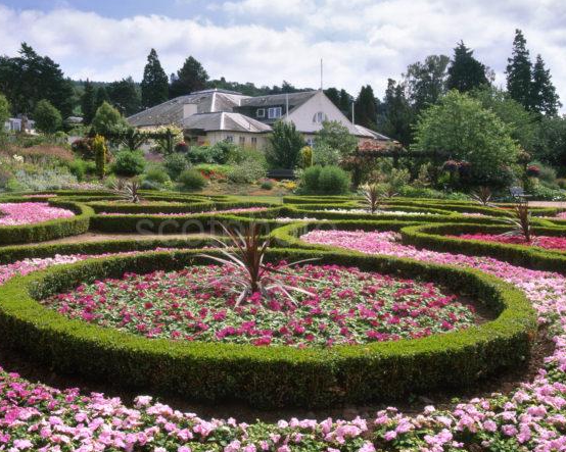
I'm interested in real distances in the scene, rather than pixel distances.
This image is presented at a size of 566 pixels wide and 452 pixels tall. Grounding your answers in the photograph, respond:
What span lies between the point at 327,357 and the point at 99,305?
9.01 feet

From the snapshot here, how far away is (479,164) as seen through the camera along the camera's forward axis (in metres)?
29.0

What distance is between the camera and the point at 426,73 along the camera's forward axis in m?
66.7

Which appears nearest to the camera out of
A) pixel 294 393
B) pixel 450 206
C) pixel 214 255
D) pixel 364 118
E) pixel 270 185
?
pixel 294 393

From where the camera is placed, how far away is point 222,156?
34104mm

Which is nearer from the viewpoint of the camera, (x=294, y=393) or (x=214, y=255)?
(x=294, y=393)

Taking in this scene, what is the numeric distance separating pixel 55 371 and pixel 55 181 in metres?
21.3

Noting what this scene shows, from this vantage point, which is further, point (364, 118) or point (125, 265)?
point (364, 118)

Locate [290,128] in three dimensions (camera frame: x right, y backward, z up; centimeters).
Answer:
(39, -3232, 532)

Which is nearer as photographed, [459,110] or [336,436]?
[336,436]

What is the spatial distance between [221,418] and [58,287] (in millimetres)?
3344

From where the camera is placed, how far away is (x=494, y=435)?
359 centimetres

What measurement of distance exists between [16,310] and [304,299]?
272 cm

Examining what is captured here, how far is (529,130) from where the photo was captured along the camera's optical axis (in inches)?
1702

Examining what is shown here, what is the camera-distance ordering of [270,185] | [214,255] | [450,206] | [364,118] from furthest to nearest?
[364,118] > [270,185] > [450,206] > [214,255]

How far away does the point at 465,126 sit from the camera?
30.0 m

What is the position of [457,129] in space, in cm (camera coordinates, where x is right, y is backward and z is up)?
(862, -3031, 482)

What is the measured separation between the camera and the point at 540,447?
3389 mm

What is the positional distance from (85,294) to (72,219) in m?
4.99

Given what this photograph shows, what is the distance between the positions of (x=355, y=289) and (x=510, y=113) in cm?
4197

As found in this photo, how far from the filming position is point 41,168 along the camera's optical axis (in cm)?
2636

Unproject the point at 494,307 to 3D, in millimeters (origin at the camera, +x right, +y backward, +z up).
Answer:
(2146, -6197, -833)

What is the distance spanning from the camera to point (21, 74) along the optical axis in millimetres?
60164
